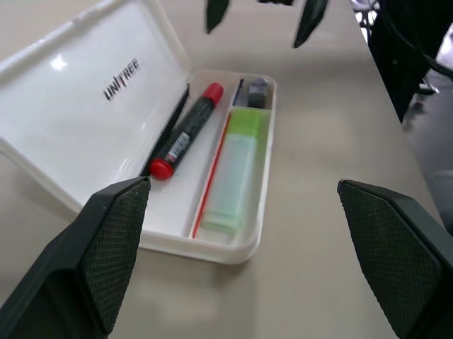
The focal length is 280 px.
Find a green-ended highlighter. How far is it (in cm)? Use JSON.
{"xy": [224, 215], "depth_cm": 17.9}
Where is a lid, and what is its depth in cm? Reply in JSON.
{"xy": [90, 94], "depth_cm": 17.4}
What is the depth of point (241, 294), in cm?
15.3
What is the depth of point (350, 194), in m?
0.096
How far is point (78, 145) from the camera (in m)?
0.161
